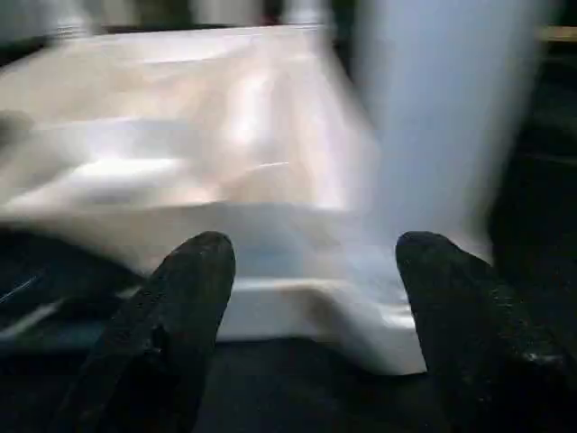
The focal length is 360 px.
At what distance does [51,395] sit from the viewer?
0.544 ft

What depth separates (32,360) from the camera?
182 mm
